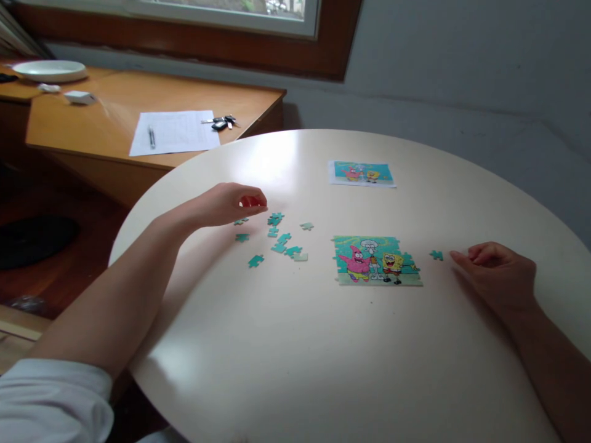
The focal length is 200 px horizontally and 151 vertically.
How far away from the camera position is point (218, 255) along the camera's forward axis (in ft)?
0.946

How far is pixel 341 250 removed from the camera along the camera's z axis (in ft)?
0.980

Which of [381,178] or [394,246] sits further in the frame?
[381,178]

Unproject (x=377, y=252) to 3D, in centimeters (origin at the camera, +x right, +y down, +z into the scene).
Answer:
(13.0, 6.4, 29.9)

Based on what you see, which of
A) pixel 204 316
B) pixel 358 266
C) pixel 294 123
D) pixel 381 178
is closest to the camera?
pixel 204 316

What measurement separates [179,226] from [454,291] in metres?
0.372

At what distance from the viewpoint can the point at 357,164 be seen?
461 millimetres

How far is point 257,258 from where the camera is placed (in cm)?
28.8

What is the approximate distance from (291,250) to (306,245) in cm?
2.6

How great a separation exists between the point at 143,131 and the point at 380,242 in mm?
703

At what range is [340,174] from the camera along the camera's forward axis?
1.413 feet

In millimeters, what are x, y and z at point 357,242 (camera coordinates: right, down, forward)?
(100, 45, 310)

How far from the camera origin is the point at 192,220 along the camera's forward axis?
223mm

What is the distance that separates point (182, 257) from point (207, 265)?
0.040 meters

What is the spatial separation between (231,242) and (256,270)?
7.0 cm

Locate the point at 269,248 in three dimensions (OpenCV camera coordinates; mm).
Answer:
(-38, 54, 301)

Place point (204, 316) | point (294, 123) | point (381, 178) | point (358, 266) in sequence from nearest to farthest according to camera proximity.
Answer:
point (204, 316) → point (358, 266) → point (381, 178) → point (294, 123)

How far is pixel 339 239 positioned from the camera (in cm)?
31.3

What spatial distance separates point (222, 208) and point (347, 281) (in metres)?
0.206

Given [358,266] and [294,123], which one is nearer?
[358,266]

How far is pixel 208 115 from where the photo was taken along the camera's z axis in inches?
25.53

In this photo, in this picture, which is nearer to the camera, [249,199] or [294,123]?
[249,199]

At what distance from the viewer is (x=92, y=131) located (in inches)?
52.31
